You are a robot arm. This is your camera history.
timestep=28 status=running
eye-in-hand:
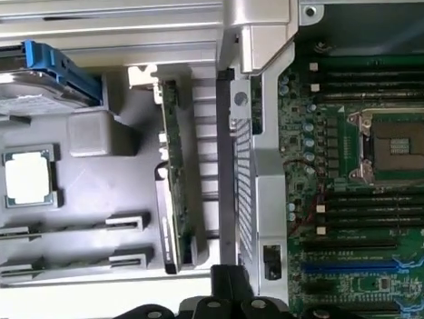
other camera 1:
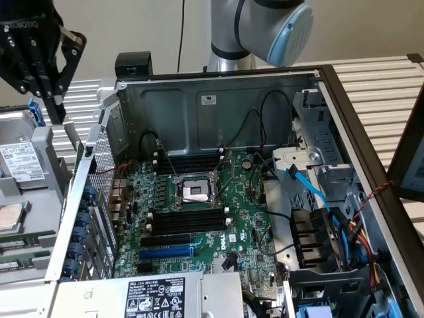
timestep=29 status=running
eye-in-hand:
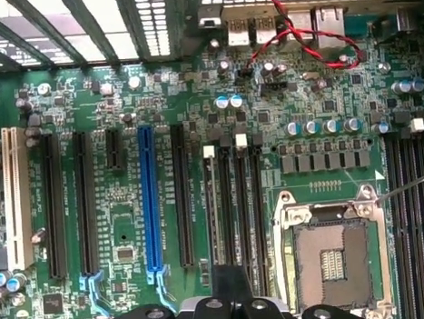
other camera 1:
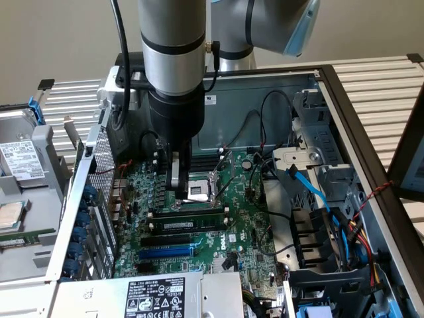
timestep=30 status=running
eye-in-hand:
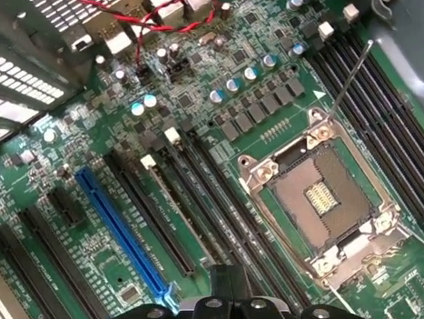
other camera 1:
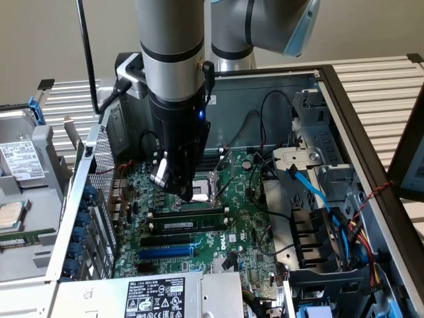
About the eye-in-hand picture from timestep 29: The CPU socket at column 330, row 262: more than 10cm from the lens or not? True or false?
true
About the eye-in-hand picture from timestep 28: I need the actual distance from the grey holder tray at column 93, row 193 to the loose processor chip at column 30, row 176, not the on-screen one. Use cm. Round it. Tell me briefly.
My estimate is 6cm.
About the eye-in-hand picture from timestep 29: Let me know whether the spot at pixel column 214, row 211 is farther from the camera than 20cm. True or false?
true
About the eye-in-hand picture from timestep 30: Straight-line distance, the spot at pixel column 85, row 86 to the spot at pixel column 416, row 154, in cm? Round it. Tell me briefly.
Around 22cm, point to point.
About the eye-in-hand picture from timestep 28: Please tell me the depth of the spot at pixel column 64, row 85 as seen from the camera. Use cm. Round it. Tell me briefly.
Maybe 25cm.
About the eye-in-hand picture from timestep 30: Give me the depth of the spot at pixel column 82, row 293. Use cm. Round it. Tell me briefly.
About 22cm from the camera.
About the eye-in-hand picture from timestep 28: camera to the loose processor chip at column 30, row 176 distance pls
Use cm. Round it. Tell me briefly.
Estimated at 35cm.
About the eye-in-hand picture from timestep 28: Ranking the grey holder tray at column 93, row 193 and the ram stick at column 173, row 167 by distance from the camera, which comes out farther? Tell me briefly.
My answer is the grey holder tray.
